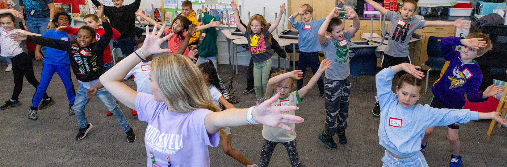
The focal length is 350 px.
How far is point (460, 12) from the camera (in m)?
5.305
